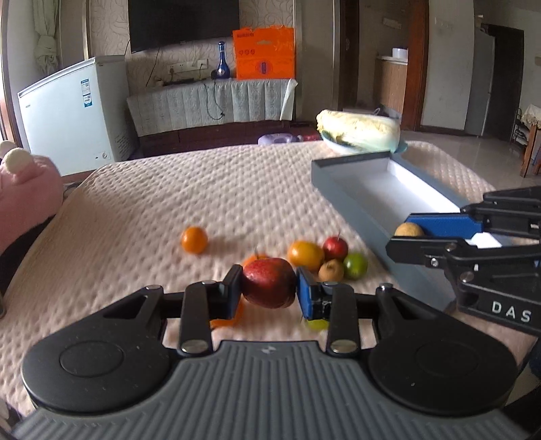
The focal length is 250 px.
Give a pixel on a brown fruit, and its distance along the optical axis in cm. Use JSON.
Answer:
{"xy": [331, 270], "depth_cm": 24.1}

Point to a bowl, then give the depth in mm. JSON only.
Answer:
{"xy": [337, 146], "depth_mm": 493}

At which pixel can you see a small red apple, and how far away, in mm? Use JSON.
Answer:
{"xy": [335, 248], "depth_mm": 261}

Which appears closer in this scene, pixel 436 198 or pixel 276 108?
pixel 436 198

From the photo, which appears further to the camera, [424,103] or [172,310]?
[424,103]

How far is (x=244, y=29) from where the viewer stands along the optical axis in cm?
135.3

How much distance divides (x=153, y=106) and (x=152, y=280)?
1735 mm

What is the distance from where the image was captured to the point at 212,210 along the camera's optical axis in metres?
0.37

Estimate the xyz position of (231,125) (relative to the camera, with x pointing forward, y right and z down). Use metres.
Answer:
(1.751, -0.281, -0.630)

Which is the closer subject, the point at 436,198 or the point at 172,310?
the point at 172,310

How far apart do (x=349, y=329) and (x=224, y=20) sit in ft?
7.20

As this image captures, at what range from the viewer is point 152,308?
0.255 feet

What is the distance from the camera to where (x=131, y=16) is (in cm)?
136.8

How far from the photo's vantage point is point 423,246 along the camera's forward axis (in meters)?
0.13

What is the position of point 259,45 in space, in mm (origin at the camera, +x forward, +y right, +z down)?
(1438, -70, -1125)

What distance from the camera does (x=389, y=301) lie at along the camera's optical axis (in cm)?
8.6

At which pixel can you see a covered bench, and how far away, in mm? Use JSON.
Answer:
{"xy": [209, 105], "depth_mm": 1645}

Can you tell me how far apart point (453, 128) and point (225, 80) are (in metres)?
2.72

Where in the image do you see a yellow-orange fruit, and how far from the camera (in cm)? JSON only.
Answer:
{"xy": [305, 256], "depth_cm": 25.5}

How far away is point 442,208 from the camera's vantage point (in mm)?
336

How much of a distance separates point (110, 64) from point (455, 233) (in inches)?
81.79

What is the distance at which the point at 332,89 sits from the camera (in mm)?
2048

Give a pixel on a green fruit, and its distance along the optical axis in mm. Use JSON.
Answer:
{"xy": [355, 266], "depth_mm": 246}
